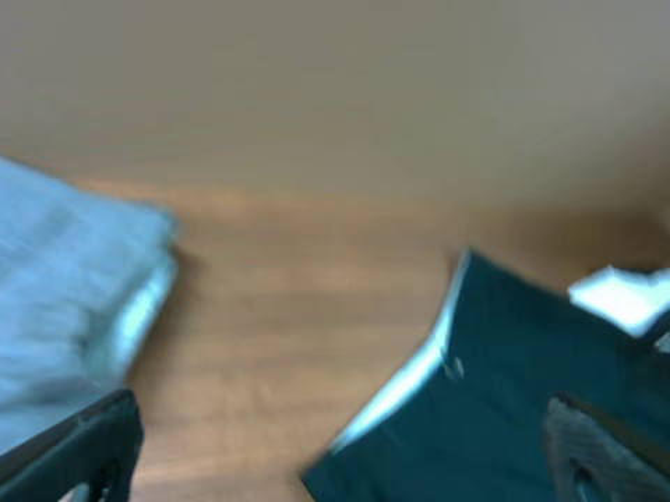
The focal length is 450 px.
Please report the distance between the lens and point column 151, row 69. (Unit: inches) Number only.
19.3

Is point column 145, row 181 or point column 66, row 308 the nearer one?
point column 66, row 308

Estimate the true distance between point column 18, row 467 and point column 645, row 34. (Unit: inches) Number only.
29.1

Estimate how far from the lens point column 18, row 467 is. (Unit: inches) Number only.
2.5

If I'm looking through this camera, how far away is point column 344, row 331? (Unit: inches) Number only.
21.6

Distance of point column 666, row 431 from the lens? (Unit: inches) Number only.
22.0

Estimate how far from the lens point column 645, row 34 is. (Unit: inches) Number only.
22.3

